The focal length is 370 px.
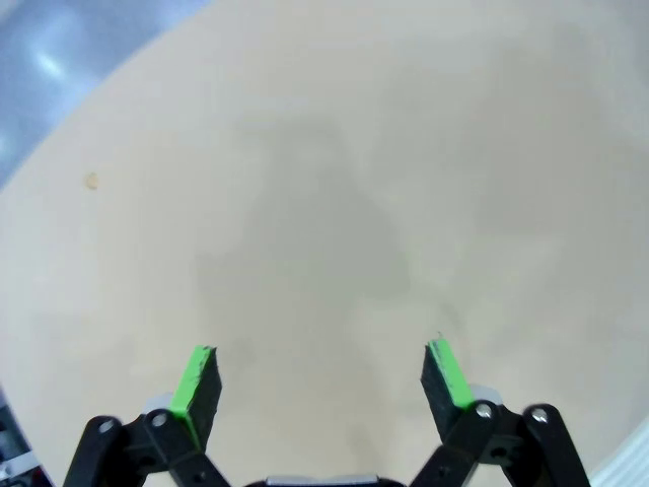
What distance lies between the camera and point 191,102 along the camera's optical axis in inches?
11.82

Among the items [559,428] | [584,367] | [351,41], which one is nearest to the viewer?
[559,428]

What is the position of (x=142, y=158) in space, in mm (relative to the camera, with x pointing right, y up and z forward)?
(-164, 82, 299)

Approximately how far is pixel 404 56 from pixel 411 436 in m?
0.315

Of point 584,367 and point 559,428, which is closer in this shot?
point 559,428

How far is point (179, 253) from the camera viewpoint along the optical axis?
0.286m

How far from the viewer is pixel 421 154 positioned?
27.6 cm

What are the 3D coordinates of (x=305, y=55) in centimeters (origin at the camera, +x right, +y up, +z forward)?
(-1.6, 17.1, 29.5)

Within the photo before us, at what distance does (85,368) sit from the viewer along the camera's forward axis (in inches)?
11.17

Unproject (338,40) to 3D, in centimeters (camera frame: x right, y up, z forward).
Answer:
(1.3, 18.7, 29.4)

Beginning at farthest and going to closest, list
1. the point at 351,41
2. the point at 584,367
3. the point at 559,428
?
1. the point at 351,41
2. the point at 584,367
3. the point at 559,428

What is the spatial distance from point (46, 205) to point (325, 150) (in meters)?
0.294

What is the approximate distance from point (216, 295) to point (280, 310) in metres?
0.053

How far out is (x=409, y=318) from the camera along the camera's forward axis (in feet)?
0.867

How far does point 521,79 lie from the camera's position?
275mm

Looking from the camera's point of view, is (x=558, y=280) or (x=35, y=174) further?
(x=35, y=174)

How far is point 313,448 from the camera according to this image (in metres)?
0.260

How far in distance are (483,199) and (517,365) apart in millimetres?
134

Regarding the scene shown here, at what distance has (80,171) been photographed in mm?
306

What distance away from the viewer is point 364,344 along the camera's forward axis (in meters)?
0.265

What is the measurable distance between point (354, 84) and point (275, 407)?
0.881ft

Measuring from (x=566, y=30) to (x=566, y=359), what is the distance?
326 mm

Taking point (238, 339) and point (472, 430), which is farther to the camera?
point (238, 339)
